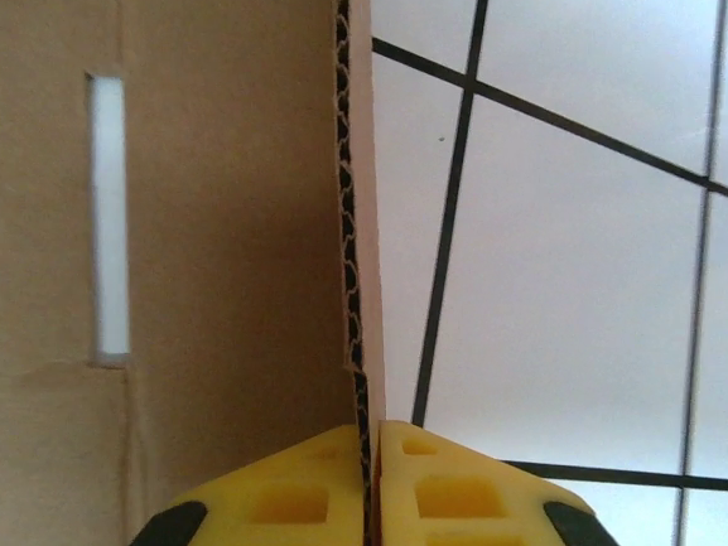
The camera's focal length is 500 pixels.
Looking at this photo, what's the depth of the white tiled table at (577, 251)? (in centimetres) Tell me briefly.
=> Approximately 14.7 cm.
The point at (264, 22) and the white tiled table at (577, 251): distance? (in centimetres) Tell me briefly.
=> approx 10.6 cm
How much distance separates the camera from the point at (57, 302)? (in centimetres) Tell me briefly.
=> It's roughly 9.6 cm from the lens.
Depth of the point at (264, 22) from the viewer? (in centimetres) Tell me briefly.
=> I'd estimate 11.4 cm.
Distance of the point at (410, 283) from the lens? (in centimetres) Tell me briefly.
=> The depth is 12.5 cm.
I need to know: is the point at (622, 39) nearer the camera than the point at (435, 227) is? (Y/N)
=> N.
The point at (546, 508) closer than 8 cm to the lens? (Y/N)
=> Y.
